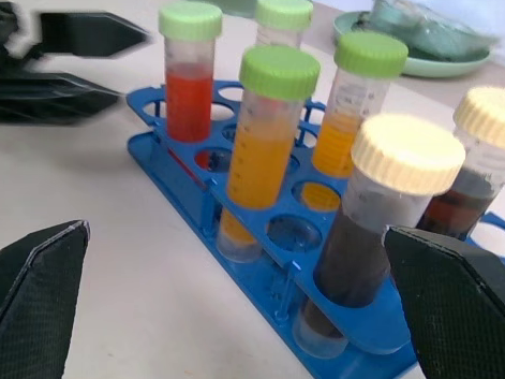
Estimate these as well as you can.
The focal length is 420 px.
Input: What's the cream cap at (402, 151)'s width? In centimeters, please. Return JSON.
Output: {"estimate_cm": 3.2}
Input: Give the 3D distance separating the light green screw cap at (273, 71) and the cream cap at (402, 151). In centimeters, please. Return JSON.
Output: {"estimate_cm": 6.4}
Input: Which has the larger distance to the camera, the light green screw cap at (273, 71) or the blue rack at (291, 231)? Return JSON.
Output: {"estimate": "blue rack"}
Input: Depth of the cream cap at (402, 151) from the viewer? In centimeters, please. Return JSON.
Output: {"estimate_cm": 13.2}
